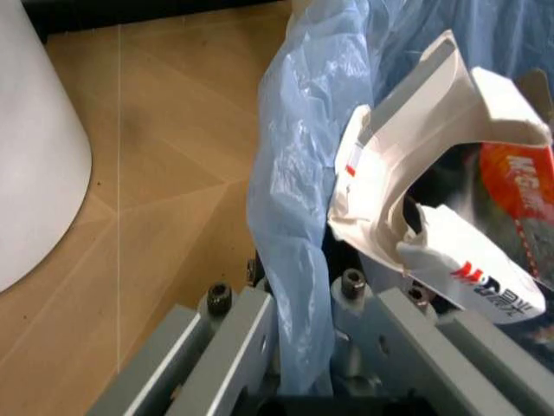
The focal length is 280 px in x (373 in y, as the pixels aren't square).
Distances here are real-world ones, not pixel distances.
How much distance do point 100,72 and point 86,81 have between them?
36mm

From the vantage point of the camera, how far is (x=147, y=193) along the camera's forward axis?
1.718 feet

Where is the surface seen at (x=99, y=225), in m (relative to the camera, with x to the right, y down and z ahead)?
(-0.308, 0.021, 0.491)

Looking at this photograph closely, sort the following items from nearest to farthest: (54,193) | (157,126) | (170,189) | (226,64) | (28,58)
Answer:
(28,58) → (54,193) → (170,189) → (157,126) → (226,64)

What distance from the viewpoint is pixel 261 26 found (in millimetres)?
757

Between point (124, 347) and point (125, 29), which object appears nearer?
point (124, 347)

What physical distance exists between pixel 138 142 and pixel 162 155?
0.193ft

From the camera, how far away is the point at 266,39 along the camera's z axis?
735 millimetres

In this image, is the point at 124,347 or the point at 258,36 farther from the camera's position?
the point at 258,36

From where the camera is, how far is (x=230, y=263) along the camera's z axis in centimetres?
47.9

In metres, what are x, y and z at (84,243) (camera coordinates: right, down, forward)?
(-0.326, 0.043, 0.476)

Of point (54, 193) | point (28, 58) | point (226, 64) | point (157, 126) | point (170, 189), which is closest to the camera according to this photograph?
point (28, 58)

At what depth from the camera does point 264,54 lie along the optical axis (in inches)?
27.97

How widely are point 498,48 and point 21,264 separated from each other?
600mm

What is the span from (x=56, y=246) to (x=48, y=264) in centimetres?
2.5

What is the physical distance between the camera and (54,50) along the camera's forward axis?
66.9 centimetres

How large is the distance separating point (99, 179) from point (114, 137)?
0.082 m

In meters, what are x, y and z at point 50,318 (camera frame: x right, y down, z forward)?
(-0.342, 0.124, 0.424)

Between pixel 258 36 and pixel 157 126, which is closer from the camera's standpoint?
pixel 157 126

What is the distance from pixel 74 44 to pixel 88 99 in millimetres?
164

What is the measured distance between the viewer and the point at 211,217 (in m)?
0.512

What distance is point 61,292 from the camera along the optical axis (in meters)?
0.441

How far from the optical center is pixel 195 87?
2.123ft
